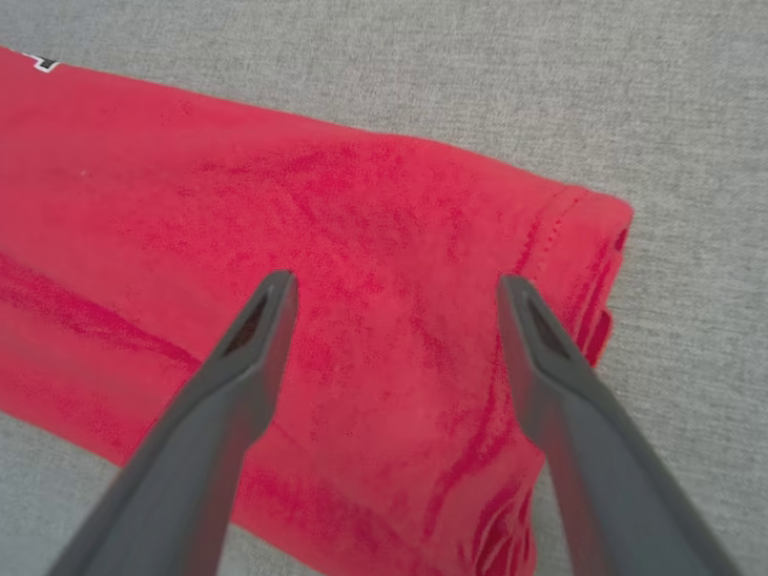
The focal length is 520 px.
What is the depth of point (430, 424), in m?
0.139
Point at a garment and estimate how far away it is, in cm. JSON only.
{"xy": [43, 219], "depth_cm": 19.5}
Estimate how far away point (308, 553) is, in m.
0.149
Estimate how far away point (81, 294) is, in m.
0.186
